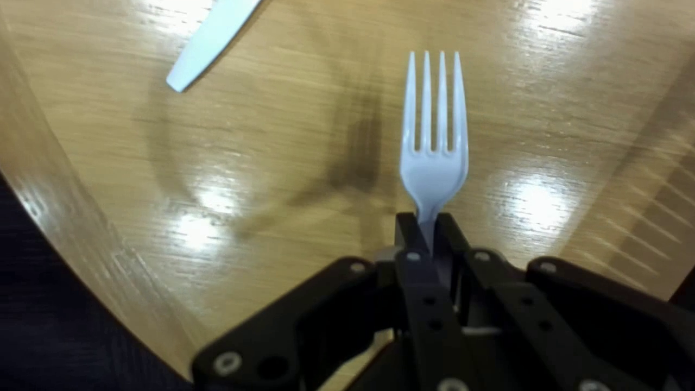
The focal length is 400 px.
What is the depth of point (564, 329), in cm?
8.8
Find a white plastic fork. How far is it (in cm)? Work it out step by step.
Location: (435, 168)
Opposite edges: (400, 152), (468, 152)
Span in pixels = 468 - 400 = 68 px
Actual span ≈ 2.7 cm
Distance = focal length × actual span / span in pixels = 400 × 2.7 / 68 = 15.9 cm
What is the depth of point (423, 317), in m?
0.092
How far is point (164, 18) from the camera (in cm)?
16.4
